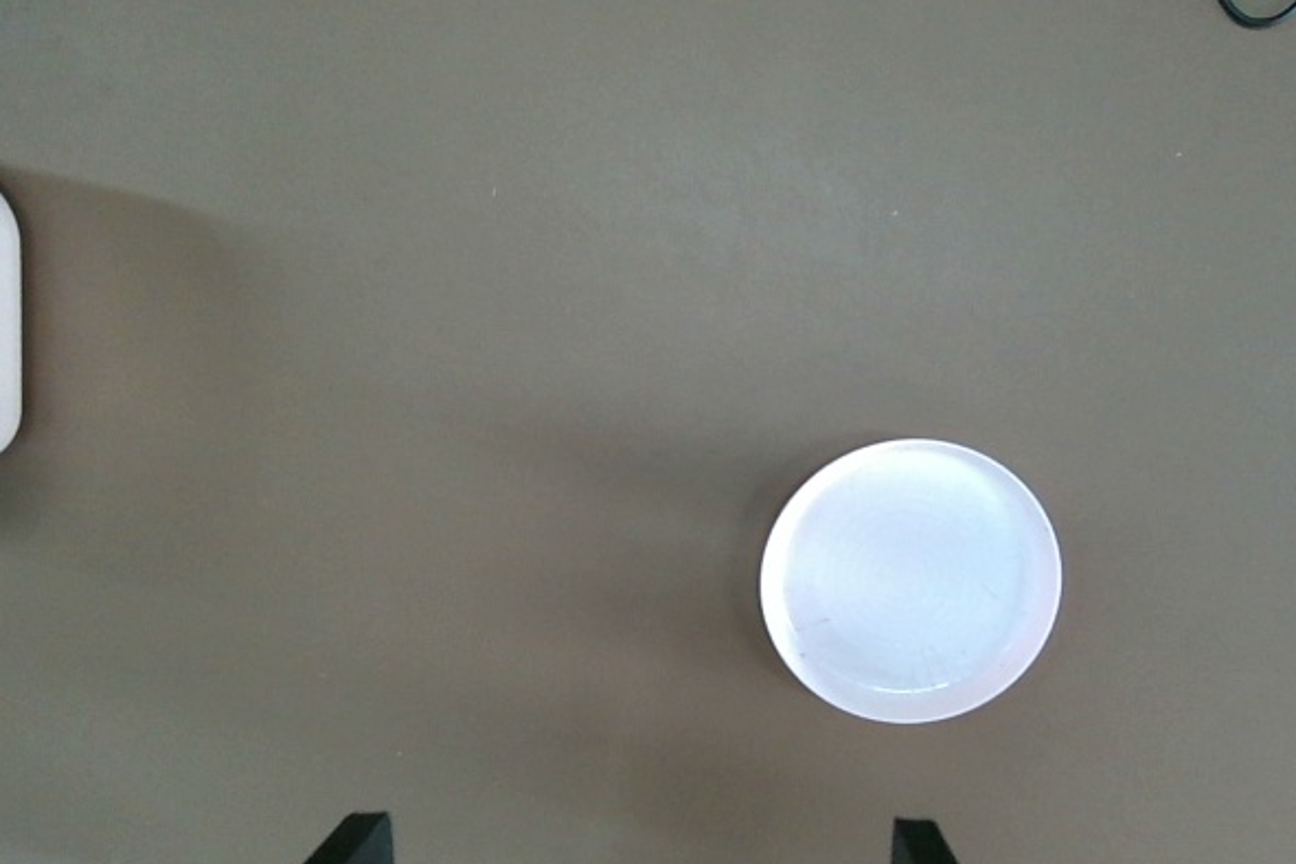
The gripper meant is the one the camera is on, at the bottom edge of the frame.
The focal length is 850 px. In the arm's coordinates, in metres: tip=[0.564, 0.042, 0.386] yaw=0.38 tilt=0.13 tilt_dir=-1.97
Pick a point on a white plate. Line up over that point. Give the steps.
White plate: at (913, 564)
Where the gripper would land: (739, 496)
Gap right in the image ≈ 0.111 m
Gap up in the image ≈ -0.043 m
Image right, in the arm's axes = (cos(yaw), sin(yaw)) = (cos(0.38), sin(0.38)) = (0.929, 0.371)
Image up, in the arm's axes = (-sin(yaw), cos(yaw)) = (-0.371, 0.929)
Move = gap right * image right + gap up * image up = 0.111 * (0.929, 0.371) + (-0.043) * (-0.371, 0.929) = (0.119, 0.001) m
New position = tip + move = (0.564, 0.042) + (0.119, 0.001) = (0.683, 0.043) m
Length of the move = sqrt(0.119^2 + 0.001^2) = 0.119 m
Already lined up (within 0.02 m)? 0.119 >= 0.02, so no
